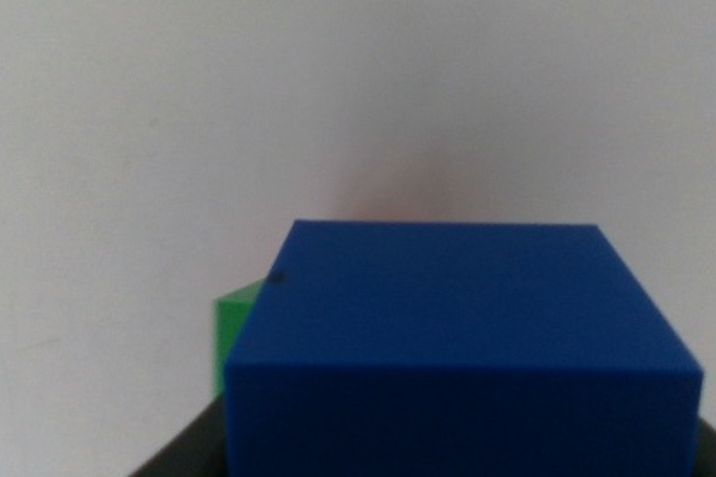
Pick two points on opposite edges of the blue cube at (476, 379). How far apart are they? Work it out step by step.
True size ≈ 5.7 cm
Opposite edges: (226, 379), (701, 379)
Size in the image = 701 - 226 = 475 px
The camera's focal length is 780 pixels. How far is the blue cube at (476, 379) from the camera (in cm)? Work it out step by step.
Depth = focal length × true size / size in the image = 780 × 5.7 / 475 = 9.4 cm
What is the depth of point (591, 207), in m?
0.27
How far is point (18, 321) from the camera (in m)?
0.30
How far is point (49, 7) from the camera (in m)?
0.30
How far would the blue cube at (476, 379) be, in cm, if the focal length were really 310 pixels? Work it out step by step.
Depth = focal length × true size / size in the image = 310 × 5.7 / 475 = 3.7 cm
